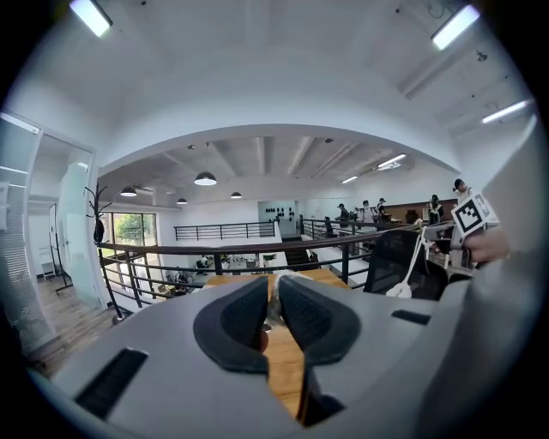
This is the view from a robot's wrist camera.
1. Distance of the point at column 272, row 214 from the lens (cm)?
732.9 cm
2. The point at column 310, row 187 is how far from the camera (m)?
7.136 m
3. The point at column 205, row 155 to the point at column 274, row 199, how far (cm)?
406.7 cm
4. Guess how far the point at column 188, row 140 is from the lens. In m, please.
1.147 m
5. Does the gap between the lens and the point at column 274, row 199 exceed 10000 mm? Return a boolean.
False
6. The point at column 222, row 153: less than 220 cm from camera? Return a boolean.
False
